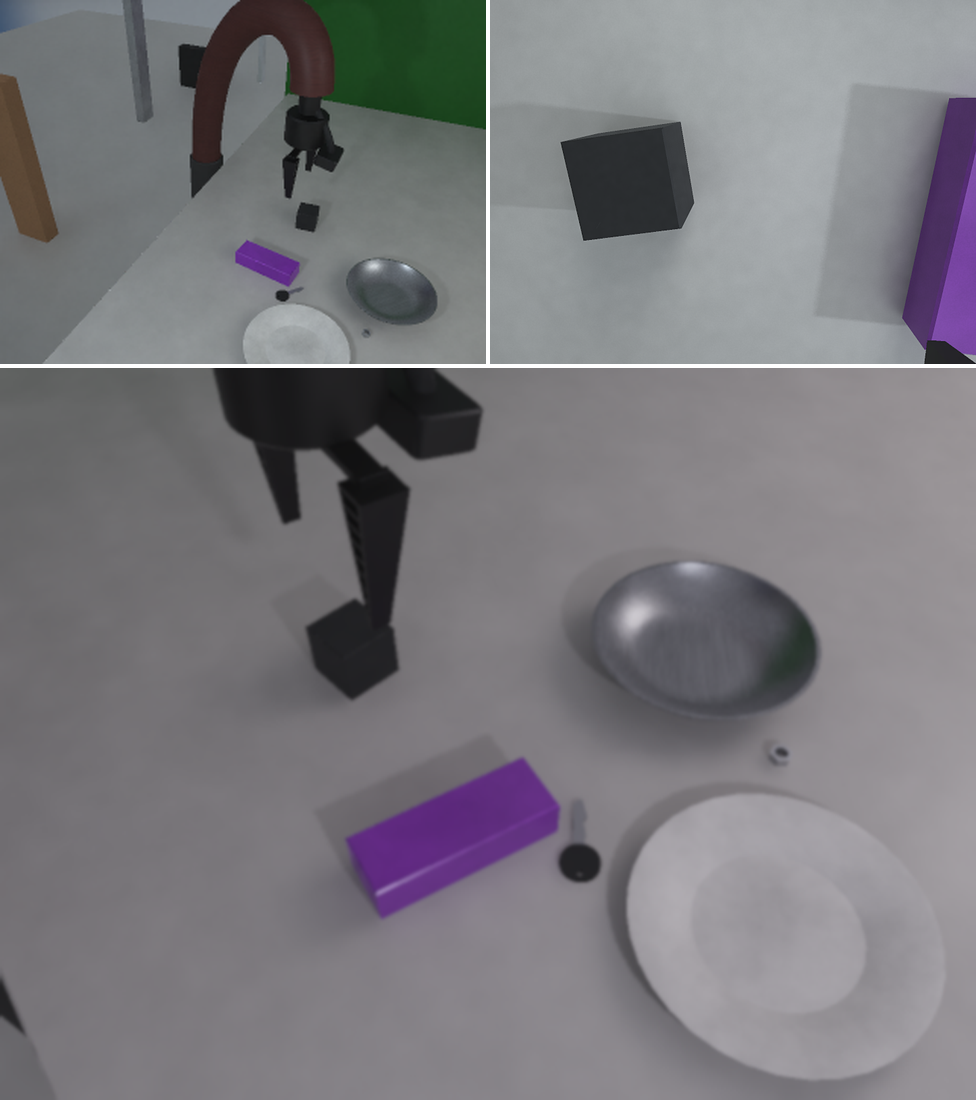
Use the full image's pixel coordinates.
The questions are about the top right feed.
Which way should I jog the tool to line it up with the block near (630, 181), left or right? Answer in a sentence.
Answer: In this image, the block near (630, 181) sits on the gripper's left.
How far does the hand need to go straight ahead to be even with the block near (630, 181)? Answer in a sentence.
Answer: Depth-wise, along the approach, the block near (630, 181) lies in front of the fingers by 8.3 cm.
